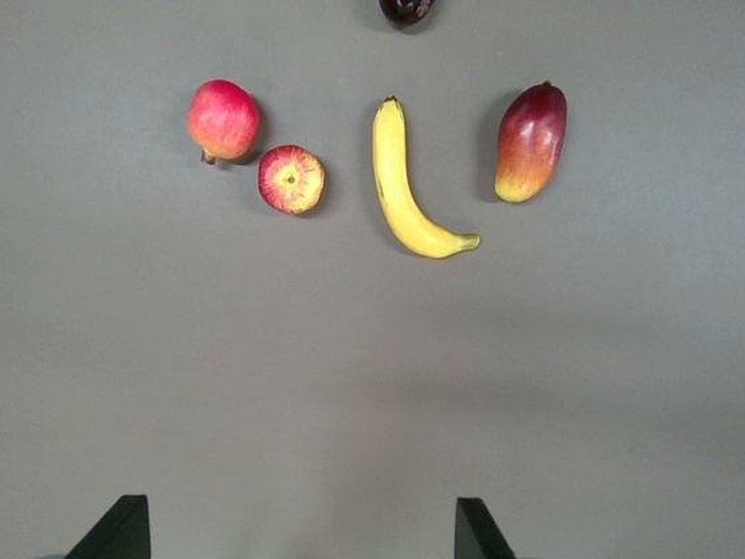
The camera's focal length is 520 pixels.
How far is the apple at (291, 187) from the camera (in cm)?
53.6
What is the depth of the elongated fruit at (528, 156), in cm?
52.4
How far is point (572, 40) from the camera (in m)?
0.561
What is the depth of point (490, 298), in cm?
62.8
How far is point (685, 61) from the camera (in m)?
0.559
